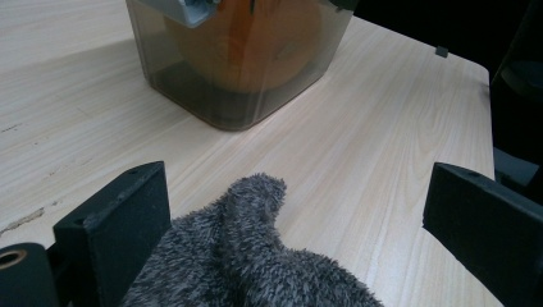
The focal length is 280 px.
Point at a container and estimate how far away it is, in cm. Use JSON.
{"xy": [235, 54], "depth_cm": 18.9}
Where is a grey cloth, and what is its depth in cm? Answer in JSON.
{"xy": [220, 264], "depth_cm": 14.1}
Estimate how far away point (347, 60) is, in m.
0.399
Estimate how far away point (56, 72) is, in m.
0.257
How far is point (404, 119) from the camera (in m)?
0.315
